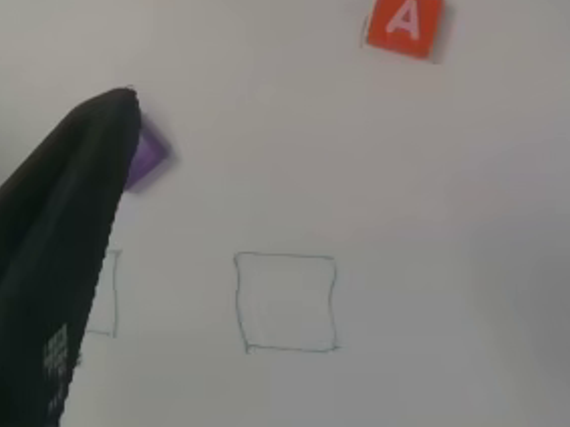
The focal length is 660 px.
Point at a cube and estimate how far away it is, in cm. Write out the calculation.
Pixel: (409, 7)
Edge pixels: (372, 11), (438, 29)
Size in the image = sqrt((438 - 372)^2 + (29 - 11)^2) = 68 px
Physical size ≈ 3.2 cm
Depth = focal length * physical size / size in the image = 660 * 3.2 / 68 = 31.1 cm
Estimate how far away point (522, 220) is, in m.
0.317
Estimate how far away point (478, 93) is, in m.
0.318
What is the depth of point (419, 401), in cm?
32.1
